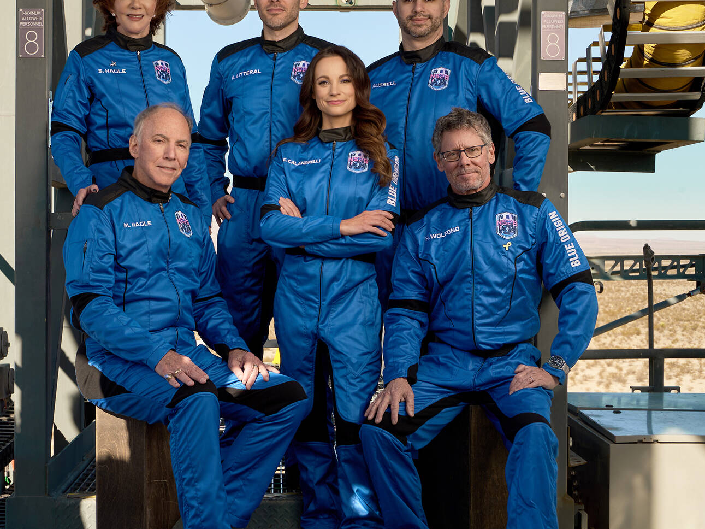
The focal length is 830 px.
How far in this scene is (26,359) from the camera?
129 inches

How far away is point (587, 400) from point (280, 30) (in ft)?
7.78

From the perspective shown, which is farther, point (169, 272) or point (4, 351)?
point (4, 351)

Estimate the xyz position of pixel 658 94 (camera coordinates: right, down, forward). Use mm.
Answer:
(1671, -931, 4568)

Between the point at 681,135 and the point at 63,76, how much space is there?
3362mm

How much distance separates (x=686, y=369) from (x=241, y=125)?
93.1ft

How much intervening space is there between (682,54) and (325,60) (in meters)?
2.26

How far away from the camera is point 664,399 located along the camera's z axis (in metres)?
4.31

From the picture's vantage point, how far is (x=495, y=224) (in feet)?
10.3

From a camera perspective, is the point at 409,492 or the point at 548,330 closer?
the point at 409,492

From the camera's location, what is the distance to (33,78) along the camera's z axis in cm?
325

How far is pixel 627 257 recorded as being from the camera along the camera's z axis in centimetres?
512

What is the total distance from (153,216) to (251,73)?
2.78 ft

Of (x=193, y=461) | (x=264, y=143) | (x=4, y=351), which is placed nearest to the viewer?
(x=193, y=461)

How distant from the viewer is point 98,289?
2850mm

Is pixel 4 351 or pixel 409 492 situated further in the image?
pixel 4 351

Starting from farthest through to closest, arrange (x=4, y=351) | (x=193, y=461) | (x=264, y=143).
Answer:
(x=4, y=351) > (x=264, y=143) > (x=193, y=461)

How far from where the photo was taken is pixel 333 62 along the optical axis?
124 inches

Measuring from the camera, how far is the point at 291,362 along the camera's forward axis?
3.12 metres

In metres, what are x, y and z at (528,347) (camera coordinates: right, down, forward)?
(0.66, 0.31, 3.13)

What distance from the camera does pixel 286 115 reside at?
3.47m

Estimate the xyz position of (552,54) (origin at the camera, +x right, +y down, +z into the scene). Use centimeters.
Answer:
(83, -87, 344)

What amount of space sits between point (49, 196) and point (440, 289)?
1601 mm
